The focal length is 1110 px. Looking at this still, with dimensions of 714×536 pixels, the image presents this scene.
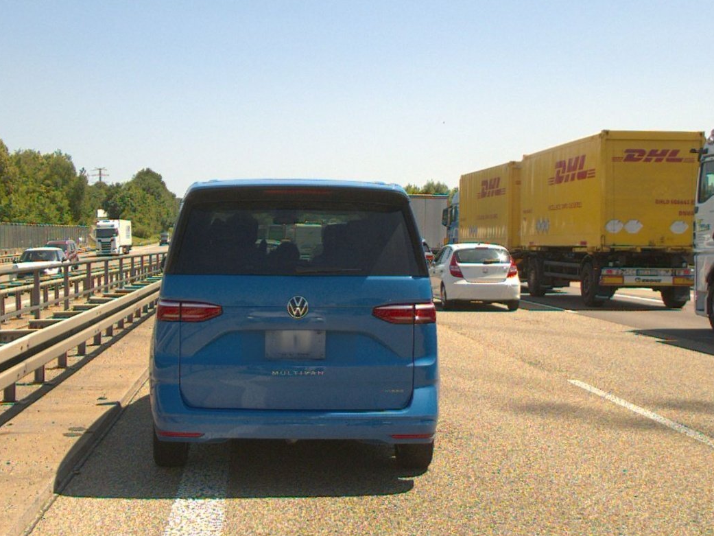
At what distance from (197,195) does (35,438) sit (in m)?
2.33

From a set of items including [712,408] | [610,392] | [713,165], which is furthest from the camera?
[713,165]

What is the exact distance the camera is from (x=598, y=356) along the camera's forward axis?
15.2m

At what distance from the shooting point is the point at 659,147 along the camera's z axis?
26.9m

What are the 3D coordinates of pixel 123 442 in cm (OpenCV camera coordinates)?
(-174, 124, 822)

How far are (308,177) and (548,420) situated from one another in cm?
349

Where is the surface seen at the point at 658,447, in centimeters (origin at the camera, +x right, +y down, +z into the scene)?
(225, 128, 852)

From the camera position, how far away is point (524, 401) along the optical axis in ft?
35.4

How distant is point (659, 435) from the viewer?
29.7 feet

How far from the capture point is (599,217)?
2682 cm

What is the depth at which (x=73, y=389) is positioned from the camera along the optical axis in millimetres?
10620

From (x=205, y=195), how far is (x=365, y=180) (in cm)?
114

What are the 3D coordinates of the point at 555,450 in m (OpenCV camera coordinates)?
(1.46, 1.28, 8.31)

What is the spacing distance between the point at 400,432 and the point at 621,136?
69.5ft

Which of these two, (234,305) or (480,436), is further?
(480,436)

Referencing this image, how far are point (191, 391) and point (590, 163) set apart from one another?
2195 centimetres

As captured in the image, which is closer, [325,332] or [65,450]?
[325,332]

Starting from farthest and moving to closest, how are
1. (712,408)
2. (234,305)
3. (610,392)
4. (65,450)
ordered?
1. (610,392)
2. (712,408)
3. (65,450)
4. (234,305)

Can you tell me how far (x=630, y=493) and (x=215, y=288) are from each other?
9.23 feet

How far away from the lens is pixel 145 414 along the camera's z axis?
9.52m

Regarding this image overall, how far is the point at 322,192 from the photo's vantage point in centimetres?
688

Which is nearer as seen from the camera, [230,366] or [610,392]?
[230,366]

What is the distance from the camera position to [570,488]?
7.06m
